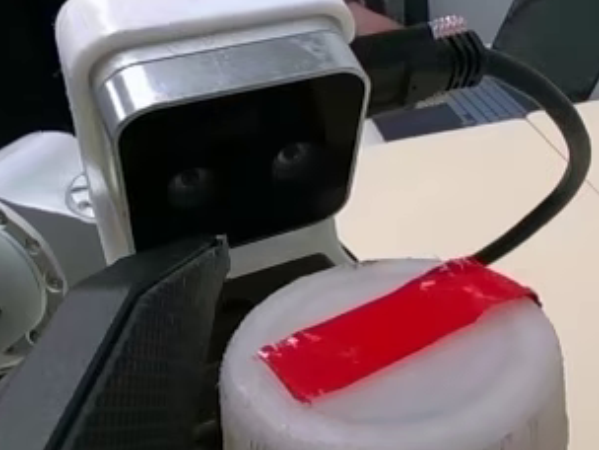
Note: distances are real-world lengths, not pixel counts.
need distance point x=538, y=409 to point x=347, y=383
~0.8 inches
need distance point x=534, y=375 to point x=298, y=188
~2.4 inches
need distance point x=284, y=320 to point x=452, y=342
~0.8 inches
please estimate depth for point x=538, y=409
~3.2 inches
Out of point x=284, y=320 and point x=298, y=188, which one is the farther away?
point x=298, y=188
